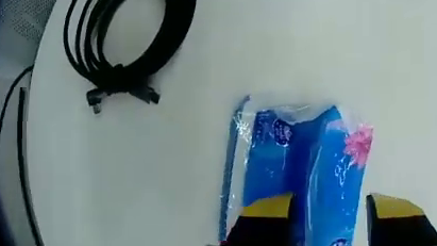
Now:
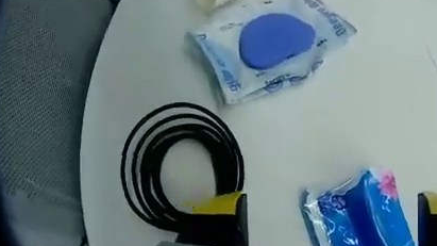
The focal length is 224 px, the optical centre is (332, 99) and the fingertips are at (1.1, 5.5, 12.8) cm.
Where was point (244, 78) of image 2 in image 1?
out of view
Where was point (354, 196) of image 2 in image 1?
[302, 133]
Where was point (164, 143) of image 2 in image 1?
out of view
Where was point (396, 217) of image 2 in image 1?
[347, 193]
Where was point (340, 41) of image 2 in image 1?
out of view
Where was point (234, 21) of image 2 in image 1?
out of view
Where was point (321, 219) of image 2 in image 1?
[249, 137]
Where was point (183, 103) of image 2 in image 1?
out of view
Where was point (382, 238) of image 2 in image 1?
[309, 208]
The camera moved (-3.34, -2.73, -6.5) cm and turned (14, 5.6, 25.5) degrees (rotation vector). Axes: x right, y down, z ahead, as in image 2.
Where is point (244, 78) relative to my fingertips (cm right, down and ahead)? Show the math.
Match in image 1: out of view, so can't triangulate
Estimated depth ≈ 23.0 cm
Right of the camera ≈ -9.5 cm
Down from the camera ≈ -2.3 cm
Offset = (right, down, depth) − fingertips = (-9.5, -2.3, 23.0) − (1.1, 5.5, 12.8) = (-10.6, -7.8, 10.2) cm
Between the fingers? no
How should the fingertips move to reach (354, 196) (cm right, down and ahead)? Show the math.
Match in image 1: (302, 133)
Lens distortion: small
Without the rotation = (302, 133) rotated by (-14, -5.6, -25.5) degrees = (309, 208)
Disparity in x = 309 − 354 = -45 px
Pixels from centre = 309 − 332 = -23 px
Depth = (focal length × move right − pixels from centre × move ahead) ÷ disparity = (224 × (-3.34) − (-23) × (-6.5)) ÷ (-45) = (-748.16 − 149.5) ÷ (-45) = -897.66 ÷ (-45) = 19.9 cm
Right of the camera ≈ 2.1 cm
Down from the camera ≈ 9.2 cm
Offset = (right, down, depth) − fingertips = (2.1, 9.2, 19.9) − (1.1, 5.5, 12.8) = (1.0, 3.7, 7.1) cm
Between the fingers? no
